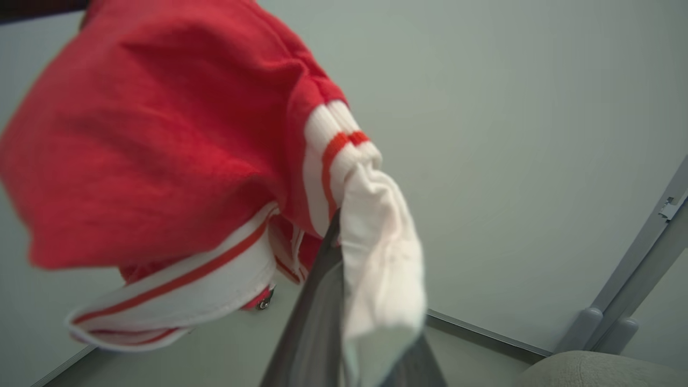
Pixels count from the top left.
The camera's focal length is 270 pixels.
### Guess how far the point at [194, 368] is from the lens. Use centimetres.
Maybe 56.7 cm.

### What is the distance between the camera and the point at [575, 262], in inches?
About 20.7 in from the camera.

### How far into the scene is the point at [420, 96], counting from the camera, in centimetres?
52.7 cm, roughly.

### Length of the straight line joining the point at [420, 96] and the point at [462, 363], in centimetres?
I get 64.7 cm.

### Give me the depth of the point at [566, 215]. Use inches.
It's roughly 19.9 in from the lens.

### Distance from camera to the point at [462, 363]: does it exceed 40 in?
nope

